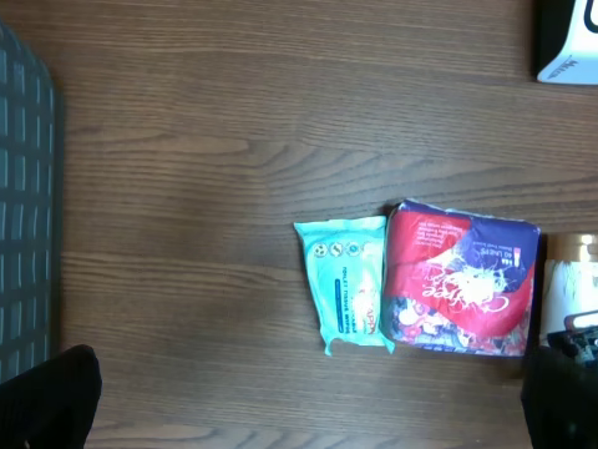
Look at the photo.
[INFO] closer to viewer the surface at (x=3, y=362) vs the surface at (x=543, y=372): The surface at (x=543, y=372)
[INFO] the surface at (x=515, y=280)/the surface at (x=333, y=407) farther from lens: The surface at (x=333, y=407)
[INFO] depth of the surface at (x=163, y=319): 399 mm
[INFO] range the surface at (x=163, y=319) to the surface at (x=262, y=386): 117 mm
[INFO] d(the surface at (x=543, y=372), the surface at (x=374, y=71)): 376 mm
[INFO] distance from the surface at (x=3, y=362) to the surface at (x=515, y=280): 403 mm
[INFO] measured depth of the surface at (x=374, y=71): 408 mm
